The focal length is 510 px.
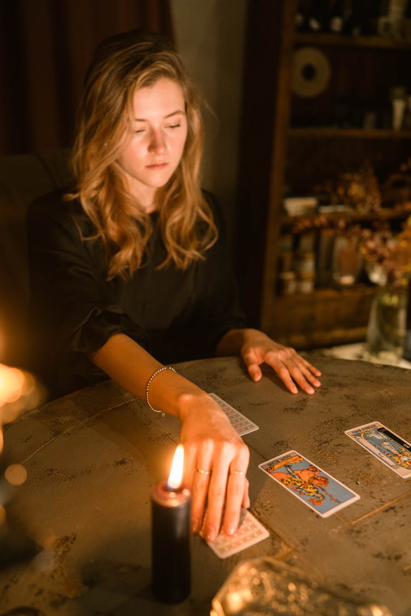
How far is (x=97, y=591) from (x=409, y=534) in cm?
46

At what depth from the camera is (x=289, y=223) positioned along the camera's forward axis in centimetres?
294

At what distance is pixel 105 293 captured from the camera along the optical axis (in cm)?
150

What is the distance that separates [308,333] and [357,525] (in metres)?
2.39

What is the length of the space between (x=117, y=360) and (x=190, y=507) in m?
0.56

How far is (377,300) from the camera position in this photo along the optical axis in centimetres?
245

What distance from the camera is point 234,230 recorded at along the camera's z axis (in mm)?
3217

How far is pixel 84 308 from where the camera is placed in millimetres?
1204

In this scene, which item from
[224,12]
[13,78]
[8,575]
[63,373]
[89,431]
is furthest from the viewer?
[224,12]

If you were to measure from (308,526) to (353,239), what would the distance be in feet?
8.20

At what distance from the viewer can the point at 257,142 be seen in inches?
110

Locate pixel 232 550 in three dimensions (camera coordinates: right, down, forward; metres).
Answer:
(0.04, 0.35, 0.73)

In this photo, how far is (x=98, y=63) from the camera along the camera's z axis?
136 centimetres

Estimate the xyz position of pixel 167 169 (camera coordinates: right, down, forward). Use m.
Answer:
(-0.11, -0.39, 1.44)

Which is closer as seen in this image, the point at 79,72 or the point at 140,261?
the point at 140,261

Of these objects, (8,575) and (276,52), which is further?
(276,52)

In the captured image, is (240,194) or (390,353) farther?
(240,194)

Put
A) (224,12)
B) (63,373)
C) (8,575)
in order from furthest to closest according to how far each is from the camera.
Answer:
(224,12)
(63,373)
(8,575)

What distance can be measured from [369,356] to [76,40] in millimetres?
2057

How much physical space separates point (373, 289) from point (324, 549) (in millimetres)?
2612

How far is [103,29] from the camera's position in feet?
7.98

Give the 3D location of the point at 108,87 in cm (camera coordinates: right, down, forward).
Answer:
(-25, -58, 133)

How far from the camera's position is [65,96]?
2.46m
